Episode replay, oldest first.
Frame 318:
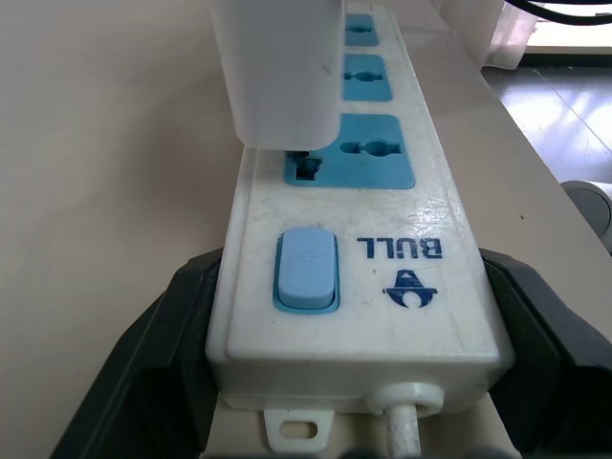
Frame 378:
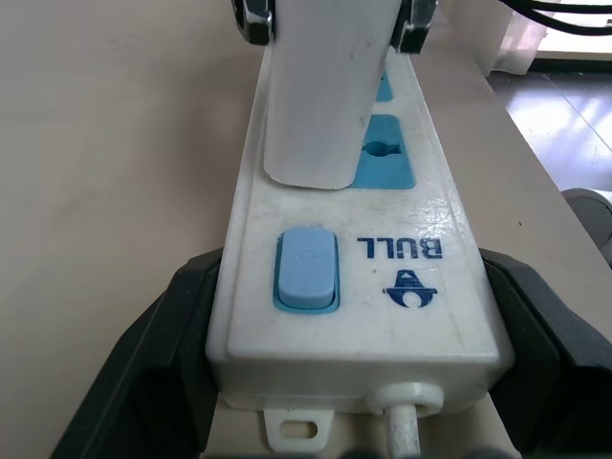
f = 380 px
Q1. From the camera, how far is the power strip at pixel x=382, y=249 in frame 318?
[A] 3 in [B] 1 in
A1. [A]

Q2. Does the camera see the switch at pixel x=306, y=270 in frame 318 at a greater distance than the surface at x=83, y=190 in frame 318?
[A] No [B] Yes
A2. [A]

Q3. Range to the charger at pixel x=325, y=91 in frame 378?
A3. 3 in

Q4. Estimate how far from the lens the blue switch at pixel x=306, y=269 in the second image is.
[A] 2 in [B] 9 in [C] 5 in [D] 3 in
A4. [D]

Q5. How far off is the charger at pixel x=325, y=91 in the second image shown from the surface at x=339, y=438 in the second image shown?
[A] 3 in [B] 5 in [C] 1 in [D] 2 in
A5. [A]

